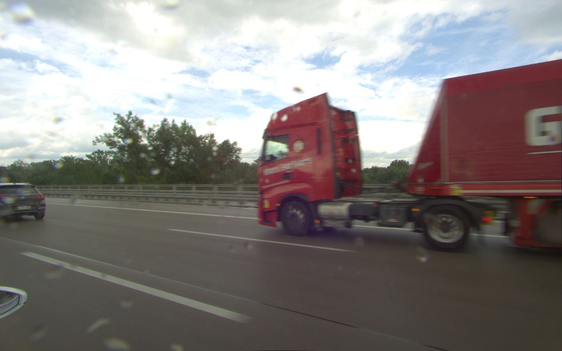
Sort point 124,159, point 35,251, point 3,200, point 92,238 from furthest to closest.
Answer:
point 124,159
point 3,200
point 92,238
point 35,251

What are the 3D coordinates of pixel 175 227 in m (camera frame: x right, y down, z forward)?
(-3.63, 1.54, 9.86)

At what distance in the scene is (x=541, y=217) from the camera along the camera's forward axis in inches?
245

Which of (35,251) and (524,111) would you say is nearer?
(524,111)

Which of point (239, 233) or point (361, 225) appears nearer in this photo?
point (361, 225)

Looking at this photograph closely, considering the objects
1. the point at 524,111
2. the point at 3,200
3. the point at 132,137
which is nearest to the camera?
the point at 524,111

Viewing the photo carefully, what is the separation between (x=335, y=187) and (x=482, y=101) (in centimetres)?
363

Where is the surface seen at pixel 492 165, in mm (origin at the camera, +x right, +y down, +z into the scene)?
(4306, -301, 5859)

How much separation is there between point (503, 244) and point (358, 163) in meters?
4.04

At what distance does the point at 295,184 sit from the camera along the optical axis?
8262mm

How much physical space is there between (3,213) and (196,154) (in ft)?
136

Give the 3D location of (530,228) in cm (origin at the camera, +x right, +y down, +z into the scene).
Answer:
(606, 112, 700)

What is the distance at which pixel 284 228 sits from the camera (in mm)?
9557

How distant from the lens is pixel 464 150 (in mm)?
6273

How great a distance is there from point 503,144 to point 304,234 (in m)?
5.14

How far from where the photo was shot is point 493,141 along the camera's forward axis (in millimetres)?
5866

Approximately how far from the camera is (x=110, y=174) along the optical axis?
166 feet

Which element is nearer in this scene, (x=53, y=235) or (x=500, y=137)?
(x=500, y=137)

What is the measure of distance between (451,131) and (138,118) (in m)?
46.0

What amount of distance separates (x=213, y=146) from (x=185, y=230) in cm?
4225

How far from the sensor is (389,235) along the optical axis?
26.9 feet

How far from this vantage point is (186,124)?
5186 centimetres

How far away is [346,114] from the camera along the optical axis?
7479 millimetres
